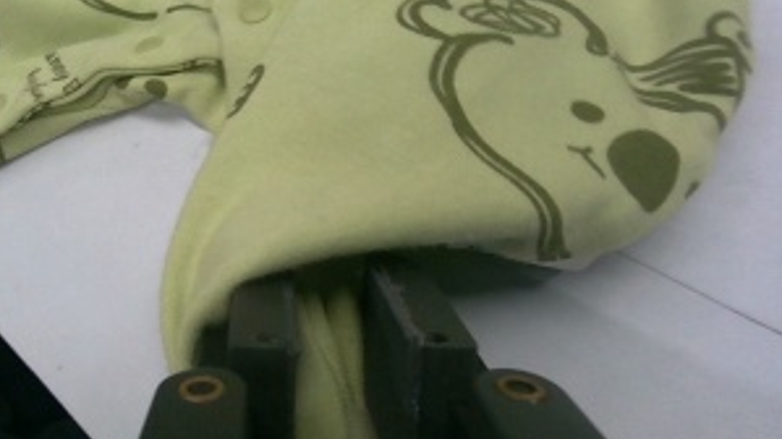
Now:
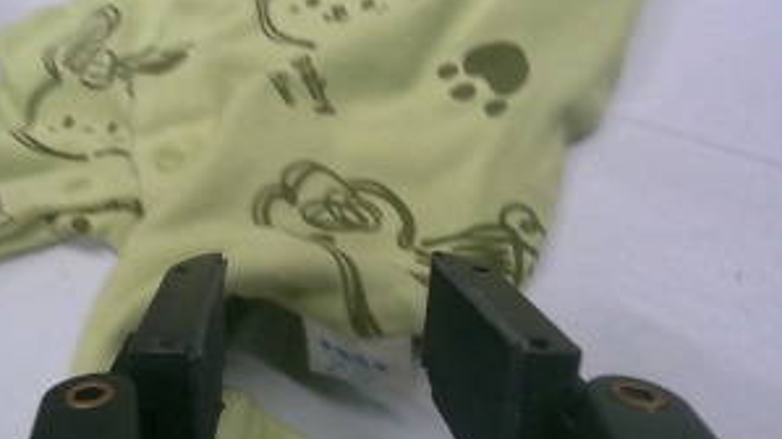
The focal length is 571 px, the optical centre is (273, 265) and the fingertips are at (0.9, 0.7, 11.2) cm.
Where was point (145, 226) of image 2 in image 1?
[230, 95]
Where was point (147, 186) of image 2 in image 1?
[230, 44]
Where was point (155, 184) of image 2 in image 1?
[239, 40]
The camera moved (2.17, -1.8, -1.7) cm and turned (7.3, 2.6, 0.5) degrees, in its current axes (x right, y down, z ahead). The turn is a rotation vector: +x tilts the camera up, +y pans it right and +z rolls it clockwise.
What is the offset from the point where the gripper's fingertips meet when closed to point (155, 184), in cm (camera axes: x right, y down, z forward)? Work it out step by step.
Match in image 1: (239, 40)
Lens distortion: small
Without the rotation = (239, 40) rotated by (-7.3, -2.6, -0.5) degrees = (213, 120)
Parallax in y = 120 - 184 = -64 px
Pixels from centre = 120 - 265 = -145 px
Depth = (focal length * move down - pixels from centre * move ahead) / parallax = (571 * (-1.8) - (-145) * (-1.7)) / (-64) = (-1027.8 - 246.5) / (-64) = -1274.3 / (-64) = 19.9 cm
Right of the camera = (x - centre x) * depth / focal length = (155 - 273) * 19.9 / 571 = -4.1 cm
Down from the camera = (y - centre y) * depth / focal length = (184 - 265) * 19.9 / 571 = -2.8 cm
Offset = (right, down, depth) - fingertips = (-4.1, -2.8, 19.9) - (0.9, 0.7, 11.2) = (-5.0, -3.5, 8.7) cm
Is that point where the fingertips would close? no
